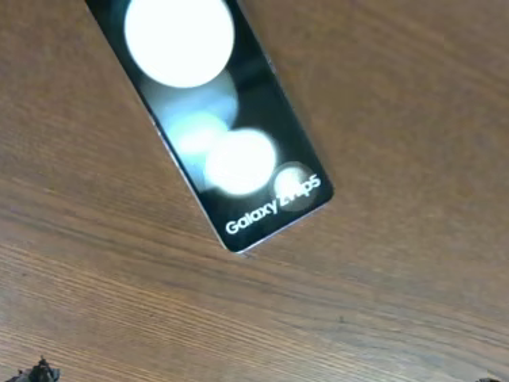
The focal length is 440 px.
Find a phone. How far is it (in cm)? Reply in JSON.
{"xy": [184, 42], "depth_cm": 23.8}
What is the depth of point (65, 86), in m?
0.238
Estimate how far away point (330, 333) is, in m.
0.275
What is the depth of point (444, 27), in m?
0.267
